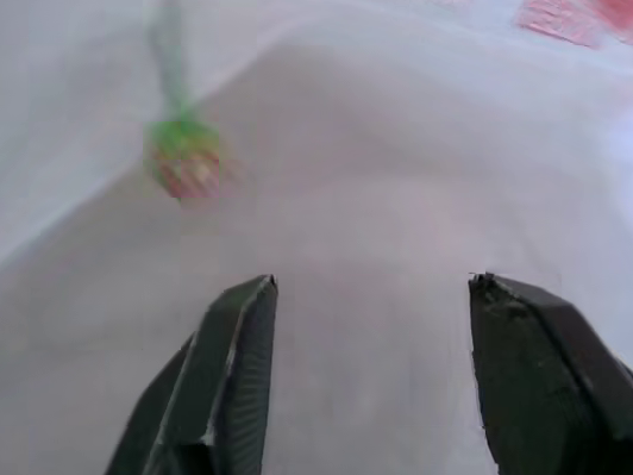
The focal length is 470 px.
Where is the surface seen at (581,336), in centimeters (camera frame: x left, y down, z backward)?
(-3.9, 1.5, -6.8)

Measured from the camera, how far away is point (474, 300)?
0.310ft

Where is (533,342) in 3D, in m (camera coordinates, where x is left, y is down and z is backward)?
(-0.033, 0.016, -0.069)

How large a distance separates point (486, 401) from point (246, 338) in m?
0.046

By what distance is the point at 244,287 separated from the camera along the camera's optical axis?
0.088 meters

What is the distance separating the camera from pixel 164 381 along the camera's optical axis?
68 mm

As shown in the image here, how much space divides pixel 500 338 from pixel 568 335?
0.55 inches

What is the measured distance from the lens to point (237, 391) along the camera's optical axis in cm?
6.7

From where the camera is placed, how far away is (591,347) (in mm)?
66

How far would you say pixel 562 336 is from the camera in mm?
67

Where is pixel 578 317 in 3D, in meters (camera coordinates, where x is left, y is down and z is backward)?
(-0.041, 0.013, -0.072)

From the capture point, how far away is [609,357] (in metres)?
0.065

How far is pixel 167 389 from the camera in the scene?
67 mm

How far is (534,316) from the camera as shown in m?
0.071
